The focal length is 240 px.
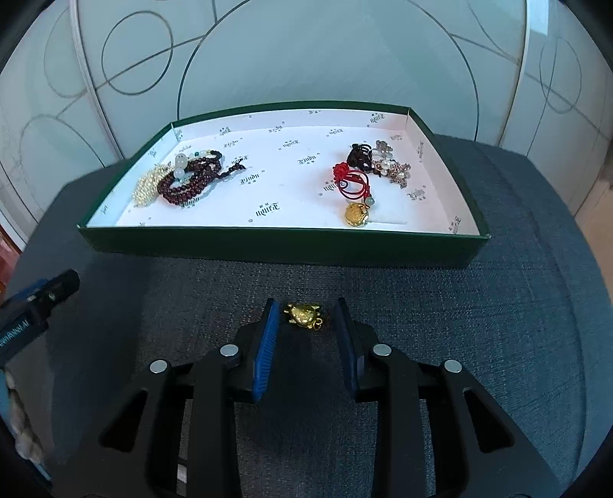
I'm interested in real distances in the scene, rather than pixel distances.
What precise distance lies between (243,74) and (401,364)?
0.352 m

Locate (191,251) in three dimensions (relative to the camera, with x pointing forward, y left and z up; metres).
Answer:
(0.147, 0.078, -0.002)

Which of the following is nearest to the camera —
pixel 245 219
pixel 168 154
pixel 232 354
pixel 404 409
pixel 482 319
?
pixel 404 409

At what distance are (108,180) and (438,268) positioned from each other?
1.426ft

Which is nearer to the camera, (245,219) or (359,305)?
(359,305)

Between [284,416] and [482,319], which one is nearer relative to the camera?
[284,416]

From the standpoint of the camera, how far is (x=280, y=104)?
0.826ft

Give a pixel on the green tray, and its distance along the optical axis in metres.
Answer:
(284, 249), 0.136 metres

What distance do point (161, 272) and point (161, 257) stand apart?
0.049ft

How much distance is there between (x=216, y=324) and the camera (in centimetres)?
12.6

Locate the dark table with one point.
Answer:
[536,326]

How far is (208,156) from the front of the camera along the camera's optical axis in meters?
0.242

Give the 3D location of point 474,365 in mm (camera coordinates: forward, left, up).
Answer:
(98, -97, -68)

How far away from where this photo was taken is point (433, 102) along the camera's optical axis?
0.266 meters

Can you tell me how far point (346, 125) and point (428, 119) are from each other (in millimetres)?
149

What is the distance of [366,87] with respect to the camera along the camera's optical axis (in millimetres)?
264

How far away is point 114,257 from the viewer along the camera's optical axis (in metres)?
0.163

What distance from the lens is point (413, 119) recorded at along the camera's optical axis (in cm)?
22.7

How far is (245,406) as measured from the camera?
0.097 metres
